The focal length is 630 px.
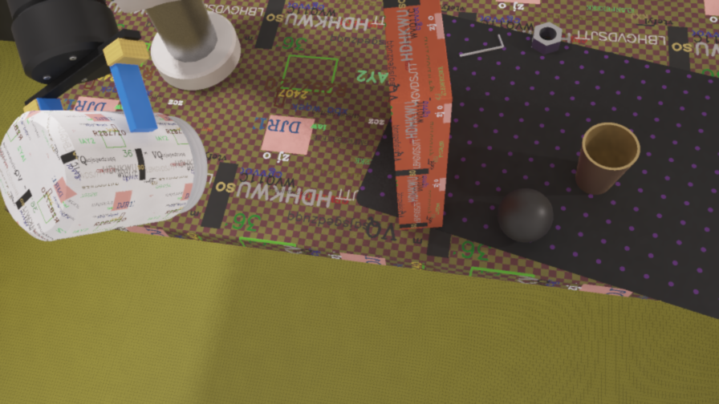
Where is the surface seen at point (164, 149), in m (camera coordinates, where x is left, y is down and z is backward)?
(0.141, -0.038, -0.451)

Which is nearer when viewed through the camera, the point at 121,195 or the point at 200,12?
the point at 121,195

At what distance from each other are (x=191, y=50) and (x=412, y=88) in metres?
0.460

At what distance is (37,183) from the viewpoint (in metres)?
0.405

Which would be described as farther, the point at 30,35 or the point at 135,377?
the point at 135,377

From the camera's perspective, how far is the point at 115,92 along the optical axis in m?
0.953

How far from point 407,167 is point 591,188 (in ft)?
0.911

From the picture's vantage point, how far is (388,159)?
2.821 feet

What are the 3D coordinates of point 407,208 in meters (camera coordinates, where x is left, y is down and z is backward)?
(-0.058, 0.007, -0.753)

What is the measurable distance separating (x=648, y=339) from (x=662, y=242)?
0.977 meters

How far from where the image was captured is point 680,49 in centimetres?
89.8

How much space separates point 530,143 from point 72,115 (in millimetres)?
609

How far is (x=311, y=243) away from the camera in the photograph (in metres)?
0.815

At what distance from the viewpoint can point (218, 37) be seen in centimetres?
93.8

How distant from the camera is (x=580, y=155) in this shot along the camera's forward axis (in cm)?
76.7

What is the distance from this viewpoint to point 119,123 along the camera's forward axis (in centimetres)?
43.4

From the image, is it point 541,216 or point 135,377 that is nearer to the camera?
point 541,216
